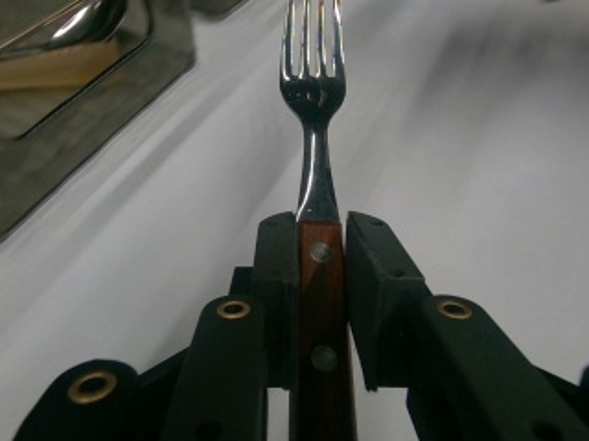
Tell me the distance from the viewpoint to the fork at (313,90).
12.4 cm
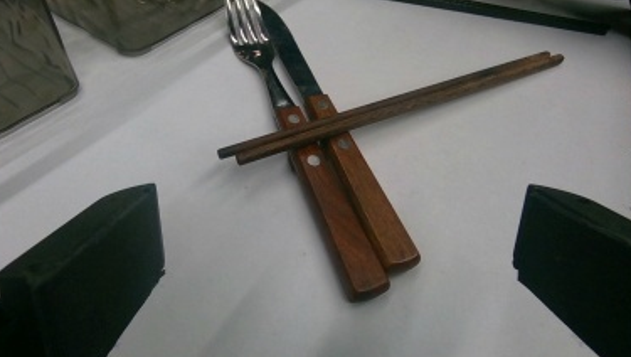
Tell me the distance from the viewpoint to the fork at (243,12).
22.5 cm
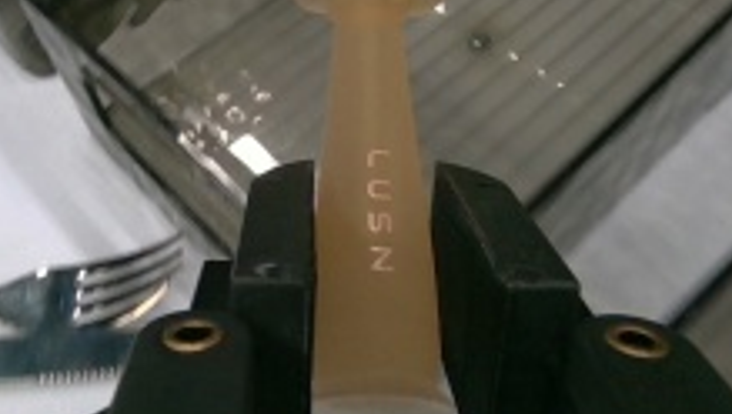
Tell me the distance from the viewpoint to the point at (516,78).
26.4 cm
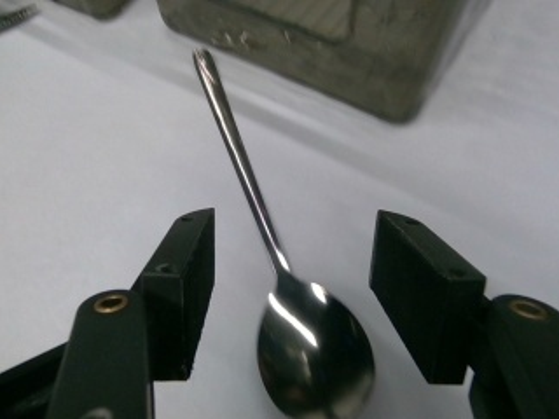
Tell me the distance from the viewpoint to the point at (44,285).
14.7 cm
